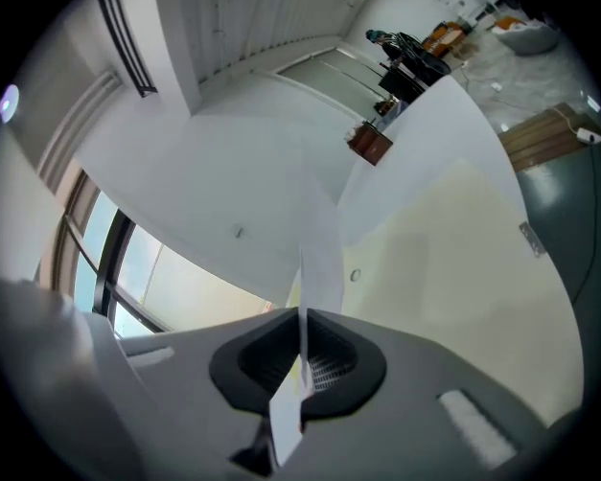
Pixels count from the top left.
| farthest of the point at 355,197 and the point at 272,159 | the point at 272,159 |
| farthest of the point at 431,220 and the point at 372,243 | the point at 372,243 |
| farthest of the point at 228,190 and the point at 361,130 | the point at 228,190 |
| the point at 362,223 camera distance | 361mm |
